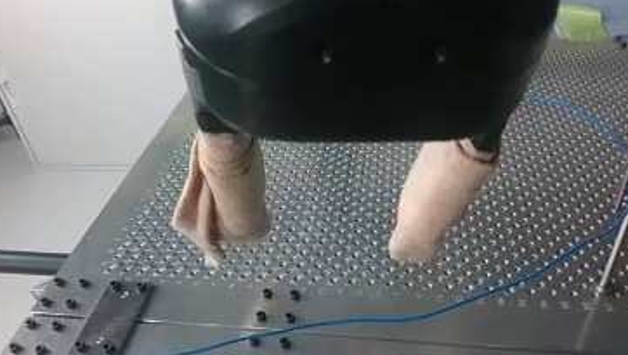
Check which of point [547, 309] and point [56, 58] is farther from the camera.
point [56, 58]
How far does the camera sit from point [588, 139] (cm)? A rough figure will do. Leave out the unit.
74
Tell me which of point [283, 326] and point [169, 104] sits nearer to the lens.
point [283, 326]
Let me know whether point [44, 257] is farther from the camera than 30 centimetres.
yep
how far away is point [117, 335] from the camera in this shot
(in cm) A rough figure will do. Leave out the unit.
53
